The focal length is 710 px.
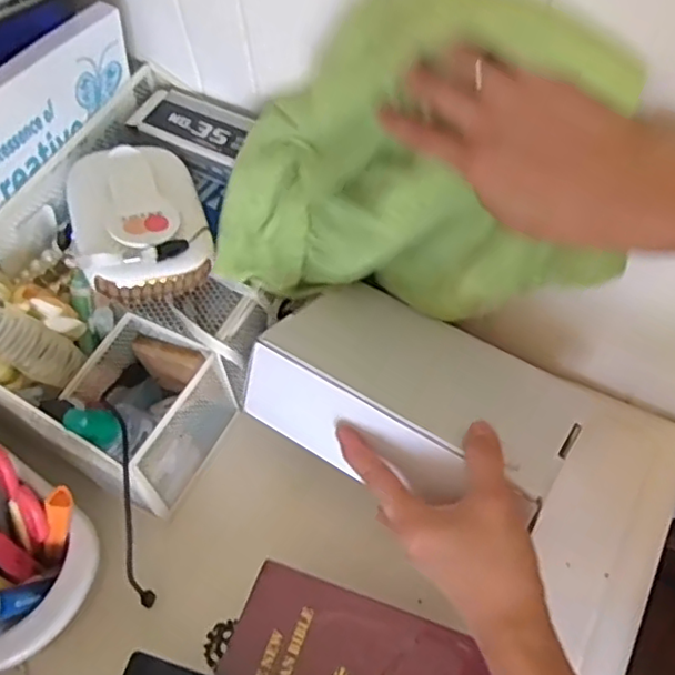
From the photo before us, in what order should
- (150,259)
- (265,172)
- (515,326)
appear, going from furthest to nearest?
1. (515,326)
2. (265,172)
3. (150,259)

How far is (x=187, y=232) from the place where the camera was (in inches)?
17.45

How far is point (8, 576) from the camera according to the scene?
435mm

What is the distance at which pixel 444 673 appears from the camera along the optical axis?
1.343ft

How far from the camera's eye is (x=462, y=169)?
0.382 m

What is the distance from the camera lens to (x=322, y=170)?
0.481m

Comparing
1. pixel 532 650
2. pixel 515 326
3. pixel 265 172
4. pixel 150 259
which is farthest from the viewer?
pixel 515 326

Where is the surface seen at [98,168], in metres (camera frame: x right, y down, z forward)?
(-0.156, -0.111, 0.463)

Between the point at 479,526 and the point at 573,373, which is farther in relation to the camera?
the point at 573,373

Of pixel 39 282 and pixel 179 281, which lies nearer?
pixel 179 281

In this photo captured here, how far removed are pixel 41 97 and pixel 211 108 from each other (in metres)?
0.113

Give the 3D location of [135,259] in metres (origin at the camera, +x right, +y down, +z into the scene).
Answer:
(-0.121, -0.047, 0.424)

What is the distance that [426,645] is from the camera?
1.372 feet

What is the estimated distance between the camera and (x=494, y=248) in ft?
1.511

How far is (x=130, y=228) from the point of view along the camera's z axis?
0.432 meters

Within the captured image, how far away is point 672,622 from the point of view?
1152 millimetres

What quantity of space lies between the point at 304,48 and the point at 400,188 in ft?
0.354

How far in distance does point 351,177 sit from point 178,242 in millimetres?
130

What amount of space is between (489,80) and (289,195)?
0.164 meters

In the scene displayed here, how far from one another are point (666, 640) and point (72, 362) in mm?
1105

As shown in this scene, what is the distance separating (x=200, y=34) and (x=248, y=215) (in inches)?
4.78

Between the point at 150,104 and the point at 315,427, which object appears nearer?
the point at 315,427

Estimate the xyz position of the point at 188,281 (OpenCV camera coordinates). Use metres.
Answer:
(-0.093, -0.035, 0.443)
